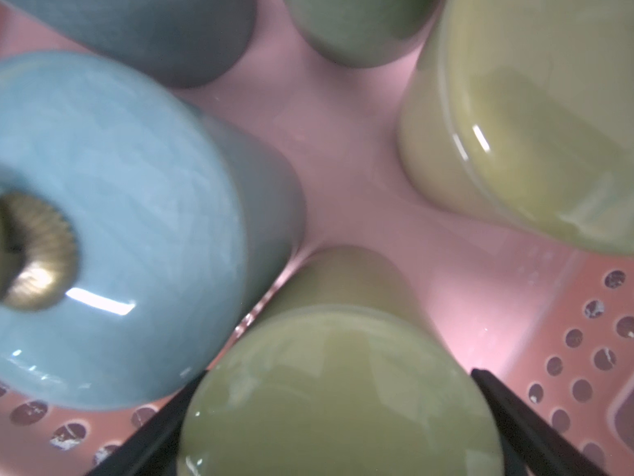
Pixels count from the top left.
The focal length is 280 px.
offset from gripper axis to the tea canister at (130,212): Left 4 centimetres, then up 7 centimetres.
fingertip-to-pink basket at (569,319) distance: 11 centimetres.
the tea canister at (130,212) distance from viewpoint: 6 centimetres.
